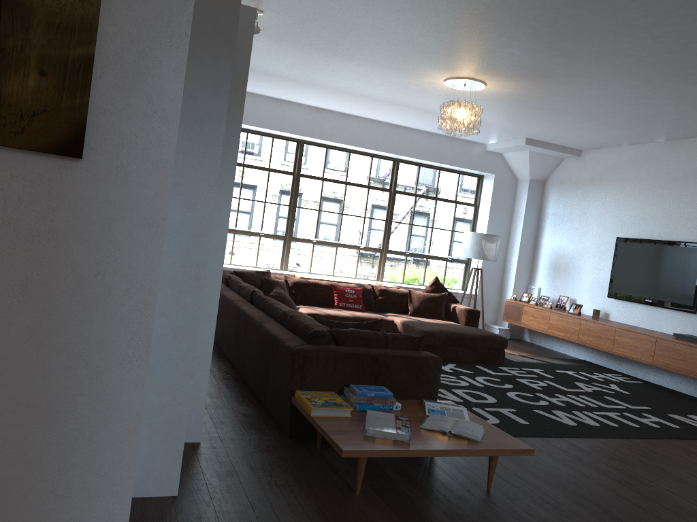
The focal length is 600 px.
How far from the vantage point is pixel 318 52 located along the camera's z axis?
588 centimetres

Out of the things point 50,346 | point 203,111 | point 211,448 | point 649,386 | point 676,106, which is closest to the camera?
point 50,346

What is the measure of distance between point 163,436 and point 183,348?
399mm

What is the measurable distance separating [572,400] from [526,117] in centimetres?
348

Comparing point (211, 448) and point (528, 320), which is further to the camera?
point (528, 320)

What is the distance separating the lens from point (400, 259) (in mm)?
9558

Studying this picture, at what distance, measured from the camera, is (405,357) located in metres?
3.87

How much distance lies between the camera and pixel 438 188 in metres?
9.68

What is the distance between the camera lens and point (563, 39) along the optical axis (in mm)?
4651

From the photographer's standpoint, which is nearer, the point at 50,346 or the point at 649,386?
the point at 50,346

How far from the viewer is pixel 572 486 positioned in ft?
11.4

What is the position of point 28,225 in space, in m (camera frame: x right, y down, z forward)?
(-0.66, -0.07, 1.25)

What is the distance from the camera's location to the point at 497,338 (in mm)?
7054

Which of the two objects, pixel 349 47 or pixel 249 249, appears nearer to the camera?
pixel 349 47

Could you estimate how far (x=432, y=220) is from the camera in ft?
31.7

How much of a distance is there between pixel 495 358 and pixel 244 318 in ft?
11.5

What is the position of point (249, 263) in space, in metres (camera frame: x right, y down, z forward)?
(-1.42, 0.03, 8.68)

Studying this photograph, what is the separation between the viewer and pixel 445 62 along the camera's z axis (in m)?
5.65

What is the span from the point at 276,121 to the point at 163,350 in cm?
610

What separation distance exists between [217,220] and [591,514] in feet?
8.22

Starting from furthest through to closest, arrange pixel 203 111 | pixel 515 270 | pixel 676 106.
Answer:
pixel 515 270
pixel 676 106
pixel 203 111

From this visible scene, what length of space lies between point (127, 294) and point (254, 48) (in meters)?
5.21

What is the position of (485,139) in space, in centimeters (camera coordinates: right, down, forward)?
(207, -183, 911)
